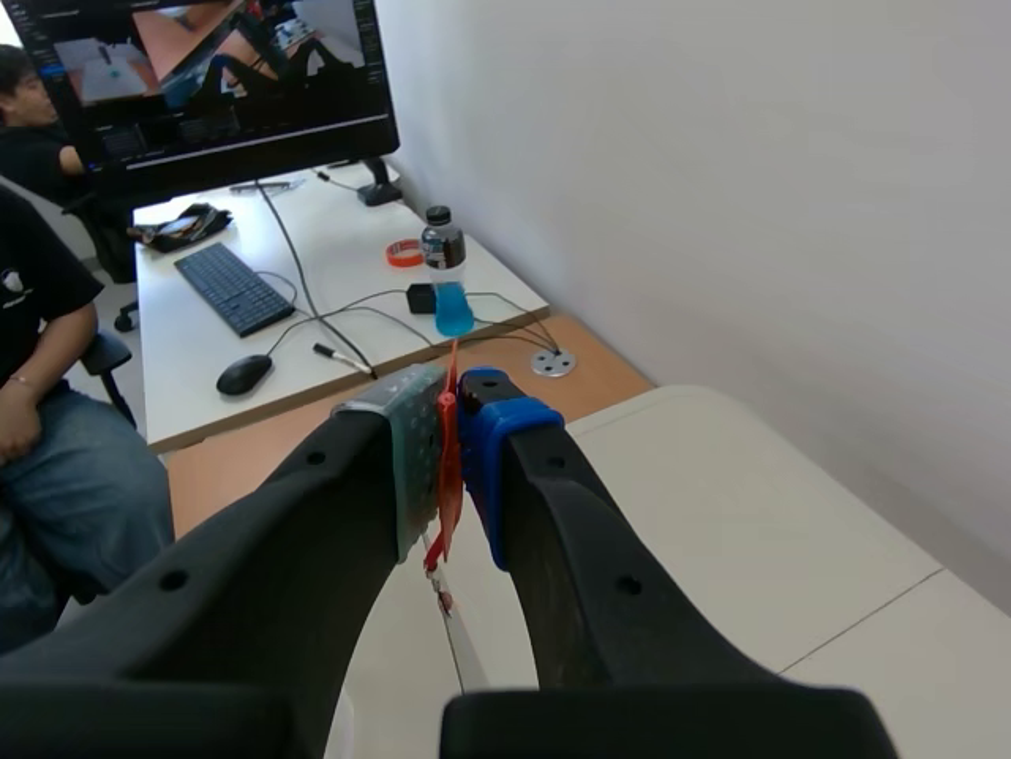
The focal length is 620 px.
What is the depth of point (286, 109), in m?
1.22
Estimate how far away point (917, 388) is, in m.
0.57
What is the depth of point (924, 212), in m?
0.51
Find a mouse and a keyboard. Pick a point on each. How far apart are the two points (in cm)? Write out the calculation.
Mouse: pixel (244, 375), depth ≈ 99.4 cm
Keyboard: pixel (226, 283), depth ≈ 125.2 cm
Difference in the image plane ≈ 23.9 cm
Depth difference = 125.2 - 99.4 = 25.8 cm
Straight-line distance = sqrt(difference in the image plane^2 + depth difference^2) = sqrt(23.9^2 + 25.8^2) = 35.2 cm
